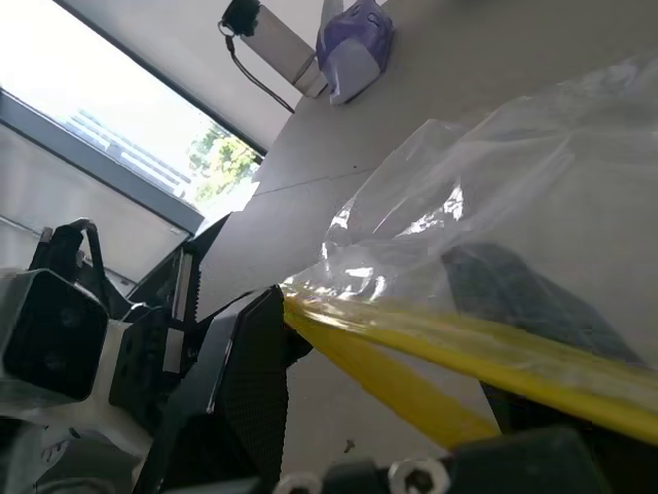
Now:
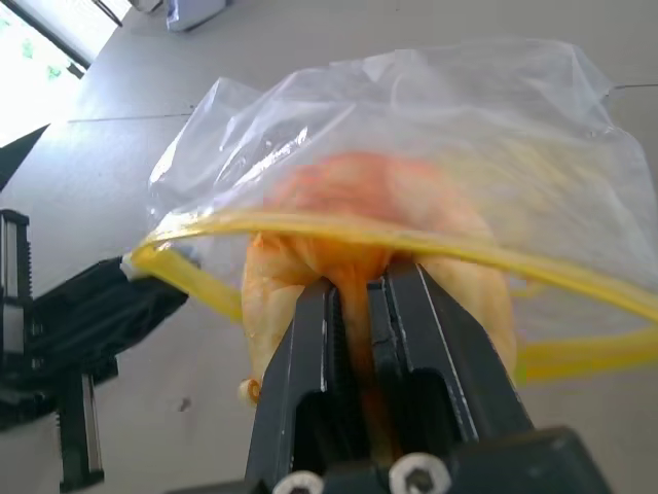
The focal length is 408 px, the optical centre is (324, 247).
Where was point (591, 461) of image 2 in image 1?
on the gripper
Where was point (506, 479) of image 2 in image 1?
on the gripper
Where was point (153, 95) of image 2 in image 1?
[319, 161]
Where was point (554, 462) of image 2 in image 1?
on the gripper
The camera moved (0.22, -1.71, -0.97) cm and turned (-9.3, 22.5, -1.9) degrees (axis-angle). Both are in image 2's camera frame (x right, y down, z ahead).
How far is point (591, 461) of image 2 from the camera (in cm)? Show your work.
In image 1: it moves with the camera, so can't triangulate
Depth by eye ≈ 4.6 cm
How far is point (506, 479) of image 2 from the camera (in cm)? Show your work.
In image 1: it moves with the camera, so can't triangulate
Depth by eye ≈ 4.5 cm
